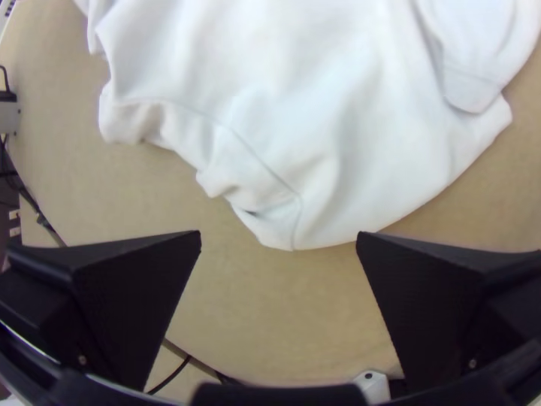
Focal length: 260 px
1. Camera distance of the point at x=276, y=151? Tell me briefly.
Roughly 0.141 metres.
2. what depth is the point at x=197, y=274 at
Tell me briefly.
It's roughly 0.216 metres from the lens.
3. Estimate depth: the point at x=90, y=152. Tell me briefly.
Roughly 0.218 metres from the viewpoint.
